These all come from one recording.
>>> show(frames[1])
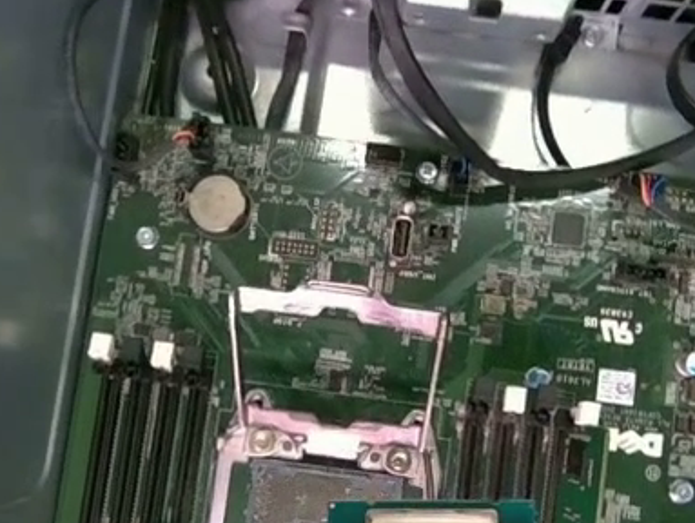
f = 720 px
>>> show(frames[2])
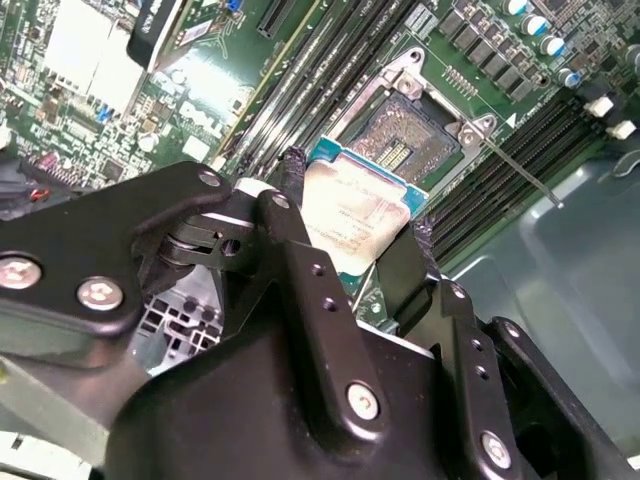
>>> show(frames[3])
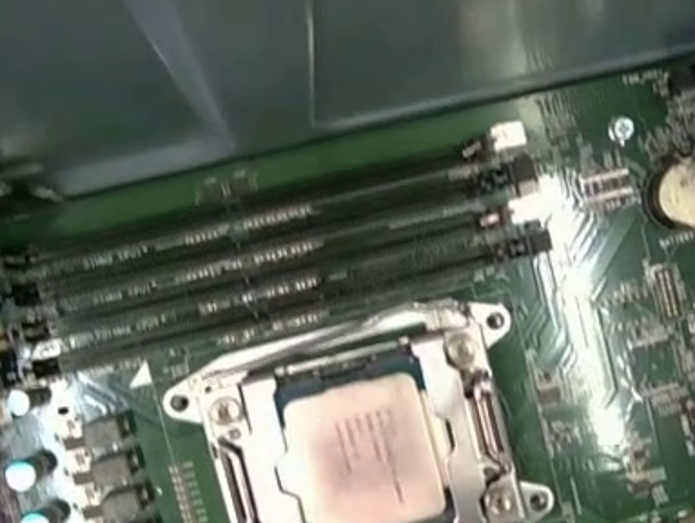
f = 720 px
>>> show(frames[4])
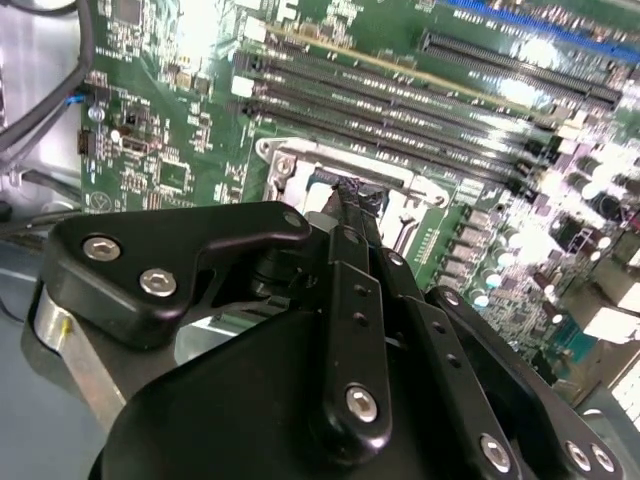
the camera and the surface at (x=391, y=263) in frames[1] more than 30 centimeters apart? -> No.
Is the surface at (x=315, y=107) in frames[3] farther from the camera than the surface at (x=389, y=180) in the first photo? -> No.
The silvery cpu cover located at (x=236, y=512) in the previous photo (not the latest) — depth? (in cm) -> Around 20.1 centimeters.
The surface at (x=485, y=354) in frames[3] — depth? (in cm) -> Around 20.6 centimeters.
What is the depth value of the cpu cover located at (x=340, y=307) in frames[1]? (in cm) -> Around 25.0 centimeters.
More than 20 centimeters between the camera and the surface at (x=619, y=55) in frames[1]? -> Yes.
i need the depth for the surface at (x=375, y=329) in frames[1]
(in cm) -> Around 25.1 centimeters.
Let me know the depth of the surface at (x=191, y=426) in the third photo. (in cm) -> Around 20.5 centimeters.
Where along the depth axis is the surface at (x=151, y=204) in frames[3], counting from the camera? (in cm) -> Around 20.8 centimeters.
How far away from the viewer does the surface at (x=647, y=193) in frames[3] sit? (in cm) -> Around 21.6 centimeters.
